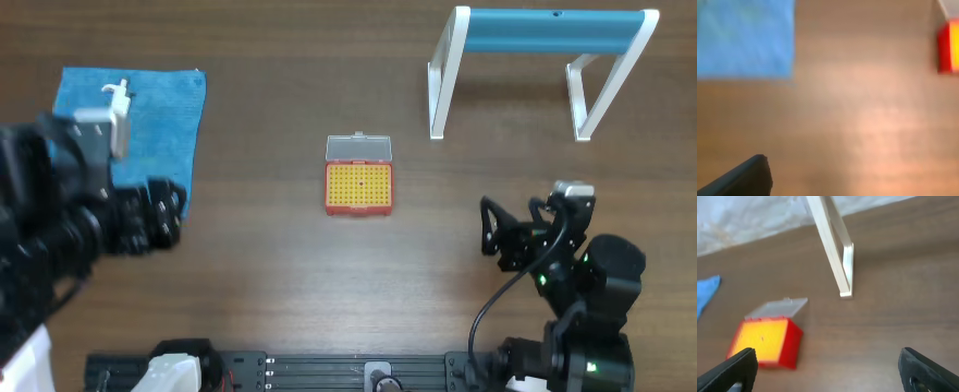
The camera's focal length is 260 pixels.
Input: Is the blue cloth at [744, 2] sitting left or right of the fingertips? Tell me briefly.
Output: I'm going with left.
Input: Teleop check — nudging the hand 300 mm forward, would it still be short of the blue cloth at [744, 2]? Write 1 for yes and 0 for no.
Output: 1
